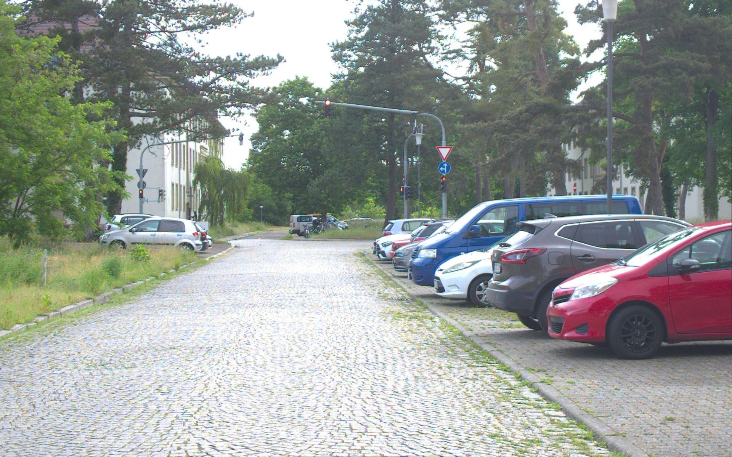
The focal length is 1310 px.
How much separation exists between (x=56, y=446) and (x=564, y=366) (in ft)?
21.9

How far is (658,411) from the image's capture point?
10516mm

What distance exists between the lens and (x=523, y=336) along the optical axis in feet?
56.9

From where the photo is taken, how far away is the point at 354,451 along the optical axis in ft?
27.5

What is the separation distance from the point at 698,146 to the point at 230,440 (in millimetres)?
55825

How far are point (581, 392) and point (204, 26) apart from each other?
5989 cm

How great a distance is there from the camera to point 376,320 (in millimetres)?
19513

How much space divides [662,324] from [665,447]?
17.4 feet

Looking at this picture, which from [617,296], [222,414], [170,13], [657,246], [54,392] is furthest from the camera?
[170,13]

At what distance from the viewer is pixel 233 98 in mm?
64485

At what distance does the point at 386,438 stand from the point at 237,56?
65384mm

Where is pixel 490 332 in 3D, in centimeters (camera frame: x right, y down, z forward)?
(176, 149, 1810)

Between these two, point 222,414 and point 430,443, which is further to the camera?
point 222,414

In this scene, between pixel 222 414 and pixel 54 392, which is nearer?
pixel 222 414

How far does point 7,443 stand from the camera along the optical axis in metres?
8.69

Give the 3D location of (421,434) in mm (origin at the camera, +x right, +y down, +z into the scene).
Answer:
(400, 1455, 9086)

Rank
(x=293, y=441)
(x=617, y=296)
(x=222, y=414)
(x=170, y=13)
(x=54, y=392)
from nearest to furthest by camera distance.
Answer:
(x=293, y=441), (x=222, y=414), (x=54, y=392), (x=617, y=296), (x=170, y=13)

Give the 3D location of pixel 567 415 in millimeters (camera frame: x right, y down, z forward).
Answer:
(1645, 1537, 10515)

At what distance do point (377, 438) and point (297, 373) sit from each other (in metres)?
3.86

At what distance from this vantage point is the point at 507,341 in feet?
54.8

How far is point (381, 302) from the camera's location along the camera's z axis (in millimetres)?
24134

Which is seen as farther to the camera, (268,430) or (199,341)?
(199,341)

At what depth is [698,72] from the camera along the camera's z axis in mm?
47385
